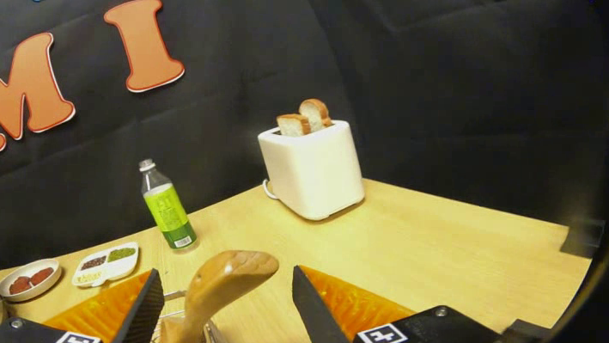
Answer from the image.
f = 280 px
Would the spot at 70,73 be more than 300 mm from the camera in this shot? Yes
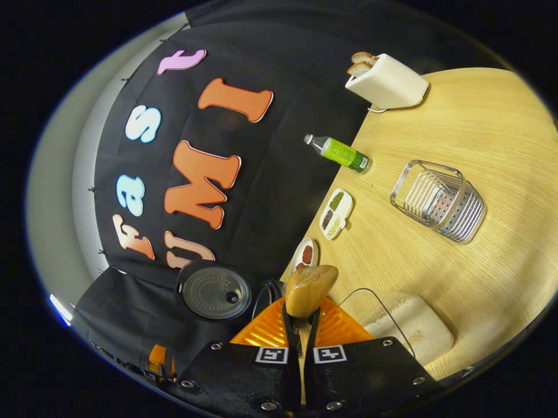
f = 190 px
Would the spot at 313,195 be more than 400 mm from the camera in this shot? Yes
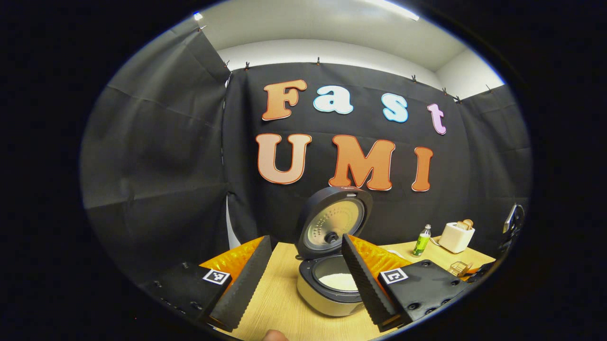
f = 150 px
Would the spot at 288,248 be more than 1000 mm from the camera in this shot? No
